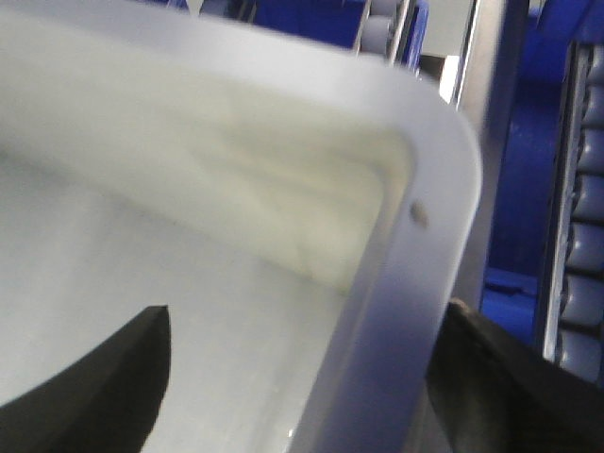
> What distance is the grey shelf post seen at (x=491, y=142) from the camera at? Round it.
0.32 m.
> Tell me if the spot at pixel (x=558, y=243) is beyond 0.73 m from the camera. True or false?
False
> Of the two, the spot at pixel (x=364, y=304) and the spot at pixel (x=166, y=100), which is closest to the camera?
The spot at pixel (x=364, y=304), by the look of it.
